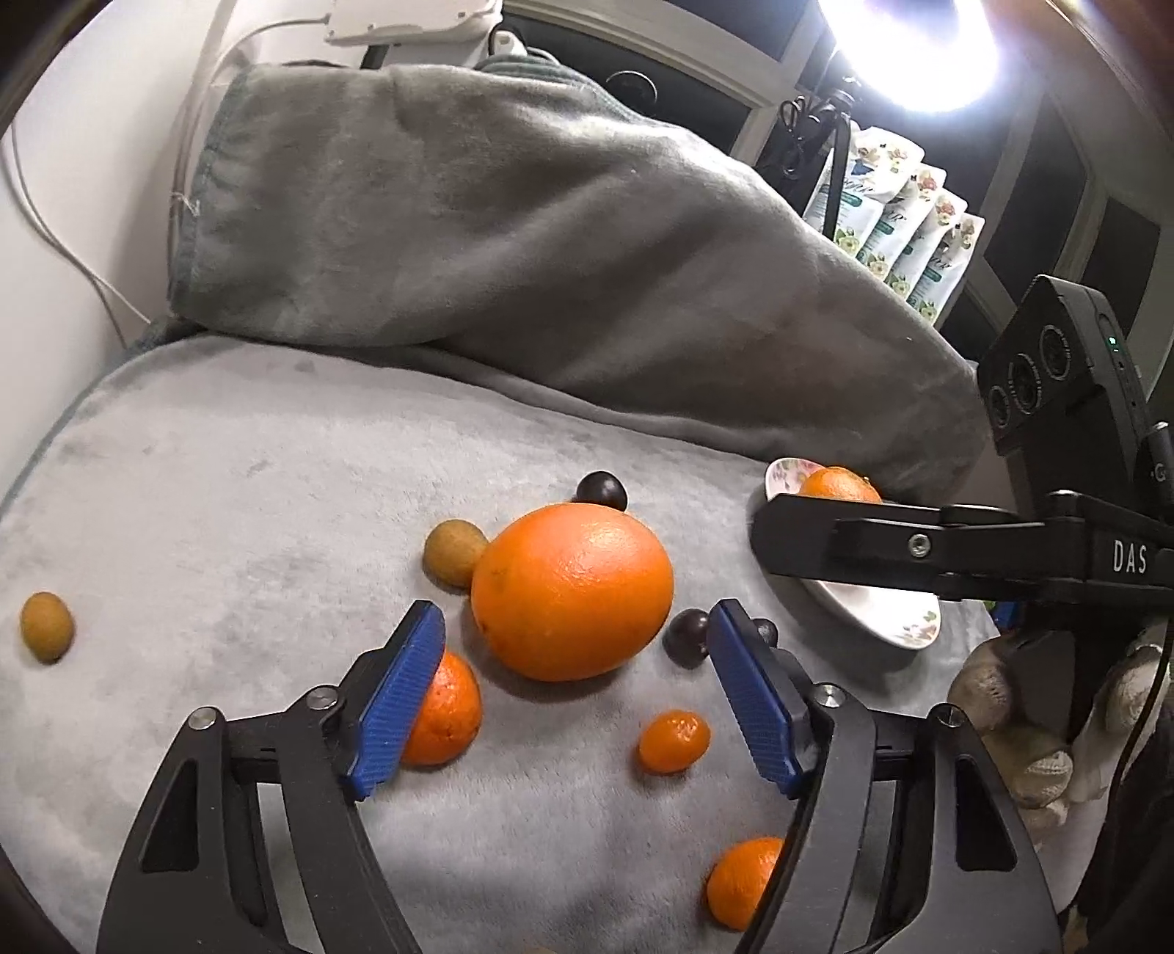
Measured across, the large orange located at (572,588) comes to 3 in.
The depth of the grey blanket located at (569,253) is 9 in.
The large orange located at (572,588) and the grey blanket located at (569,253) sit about 8 in from each other.
